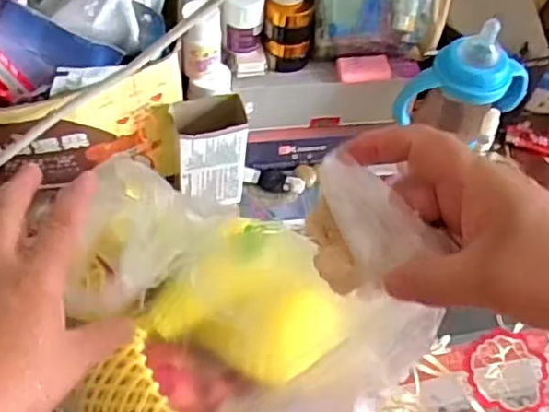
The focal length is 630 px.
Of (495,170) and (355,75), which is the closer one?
(495,170)

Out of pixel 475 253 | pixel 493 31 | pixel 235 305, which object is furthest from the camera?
pixel 493 31

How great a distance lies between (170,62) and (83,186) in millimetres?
191

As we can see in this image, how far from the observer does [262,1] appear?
1.805 feet

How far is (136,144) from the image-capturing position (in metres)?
0.56

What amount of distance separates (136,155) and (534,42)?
1.285ft

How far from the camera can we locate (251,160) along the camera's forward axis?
0.65 m

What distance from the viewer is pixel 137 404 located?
42.1cm

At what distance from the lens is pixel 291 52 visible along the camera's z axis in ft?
1.96

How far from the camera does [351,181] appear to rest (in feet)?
1.04

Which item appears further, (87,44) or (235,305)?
(87,44)

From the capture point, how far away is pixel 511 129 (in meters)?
0.72

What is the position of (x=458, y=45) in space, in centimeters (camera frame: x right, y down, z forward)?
(16.1, -14.2, 56.9)

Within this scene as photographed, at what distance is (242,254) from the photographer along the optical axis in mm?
432

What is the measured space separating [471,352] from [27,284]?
1.350 feet

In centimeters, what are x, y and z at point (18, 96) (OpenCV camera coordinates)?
(-20.2, -8.7, 48.7)

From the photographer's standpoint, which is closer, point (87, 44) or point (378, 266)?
point (378, 266)

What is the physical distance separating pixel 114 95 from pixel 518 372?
41.6 cm

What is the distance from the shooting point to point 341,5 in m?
0.54

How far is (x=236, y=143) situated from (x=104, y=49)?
140mm

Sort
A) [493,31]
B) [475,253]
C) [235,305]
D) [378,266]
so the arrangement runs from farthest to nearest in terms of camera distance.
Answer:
1. [493,31]
2. [235,305]
3. [378,266]
4. [475,253]

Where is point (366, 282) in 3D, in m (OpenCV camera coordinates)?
(0.044, 0.037, 0.310)

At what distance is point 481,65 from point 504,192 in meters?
0.33
